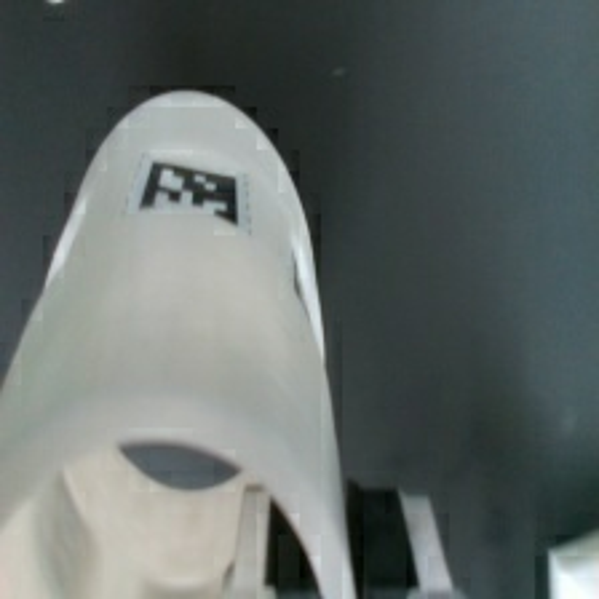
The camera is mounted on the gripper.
Point x=434, y=474 is at a depth of 21 cm.
Between point x=191, y=477 and point x=94, y=65, the one closer to the camera is point x=94, y=65.
The distance between the camera and point x=557, y=143 comes out to 18 cm.
Relative to the camera, point x=188, y=455 sits at a depth of 20 cm.
The estimated depth of point x=447, y=300 from the camera is 19 cm.
The z-distance from the camera to point x=471, y=193 is 19 cm.
